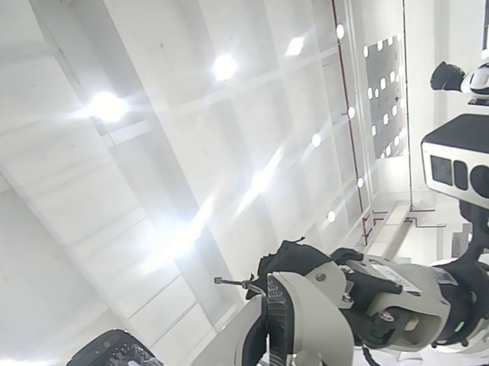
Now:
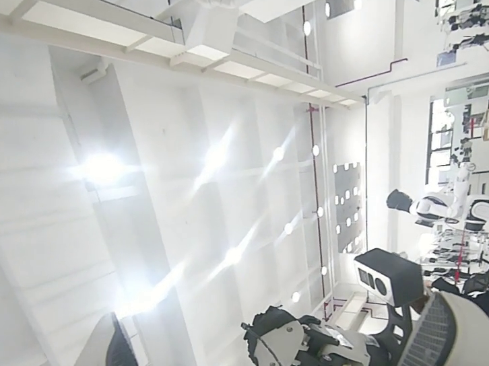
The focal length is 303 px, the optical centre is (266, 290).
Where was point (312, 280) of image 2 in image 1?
[348, 196]
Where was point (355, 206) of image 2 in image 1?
[393, 97]
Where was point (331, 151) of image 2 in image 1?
[359, 28]
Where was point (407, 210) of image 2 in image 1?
[457, 88]
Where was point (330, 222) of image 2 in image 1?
[364, 123]
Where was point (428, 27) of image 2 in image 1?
out of view
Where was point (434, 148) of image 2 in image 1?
out of view
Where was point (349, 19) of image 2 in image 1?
out of view
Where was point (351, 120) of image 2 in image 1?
out of view
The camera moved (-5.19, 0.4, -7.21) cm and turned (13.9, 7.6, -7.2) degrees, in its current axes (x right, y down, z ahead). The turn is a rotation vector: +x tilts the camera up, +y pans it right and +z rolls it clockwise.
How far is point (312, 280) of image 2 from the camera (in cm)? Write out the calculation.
In image 1: (348, 196)
Lens distortion: small
Corrected for the turn = (348, 196) rotated by (-13.9, -7.6, 7.2) degrees = (310, 281)
Parallax in x = 310 - 312 = -2 px, too small to triangulate
Estimated depth ~ 788.9 cm
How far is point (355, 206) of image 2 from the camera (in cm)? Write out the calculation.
In image 1: (393, 97)
Lens distortion: small
Corrected for the turn = (393, 97) rotated by (-13.9, -7.6, 7.2) degrees = (353, 206)
Parallax in x = 353 - 355 = -2 px, too small to triangulate
Estimated depth ~ 765.3 cm
